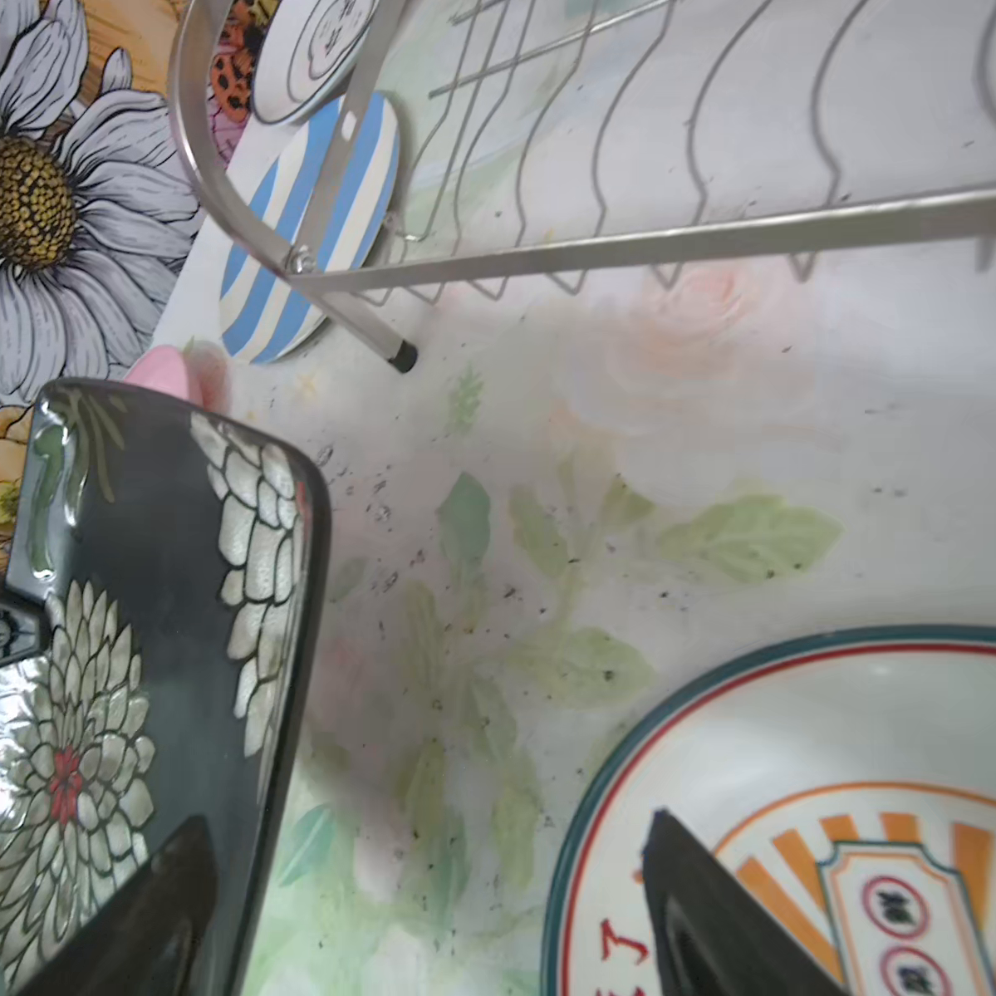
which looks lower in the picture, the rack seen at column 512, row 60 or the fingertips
The fingertips
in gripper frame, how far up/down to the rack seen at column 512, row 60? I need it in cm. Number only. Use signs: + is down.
-16.5
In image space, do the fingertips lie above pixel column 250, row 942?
Yes
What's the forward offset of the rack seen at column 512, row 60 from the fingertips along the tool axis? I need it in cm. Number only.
33.2
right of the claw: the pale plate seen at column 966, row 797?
Yes
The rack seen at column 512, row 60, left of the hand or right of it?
right
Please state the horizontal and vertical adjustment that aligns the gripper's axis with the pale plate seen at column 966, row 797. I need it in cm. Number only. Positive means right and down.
[13.5, 3.3]
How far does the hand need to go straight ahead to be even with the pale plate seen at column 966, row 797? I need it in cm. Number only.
3.5
